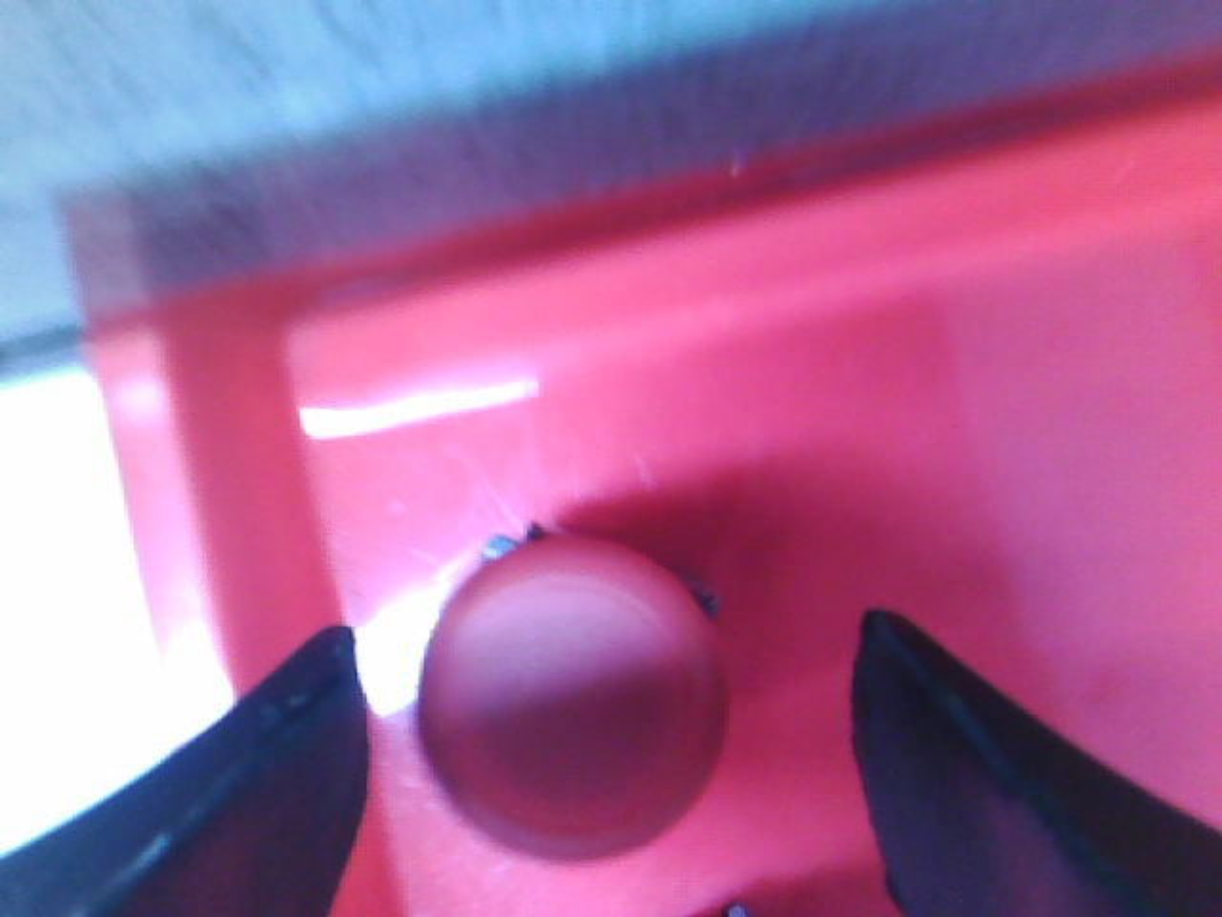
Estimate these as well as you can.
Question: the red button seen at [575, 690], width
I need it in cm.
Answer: 4 centimeters

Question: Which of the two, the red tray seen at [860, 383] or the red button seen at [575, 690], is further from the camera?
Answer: the red tray

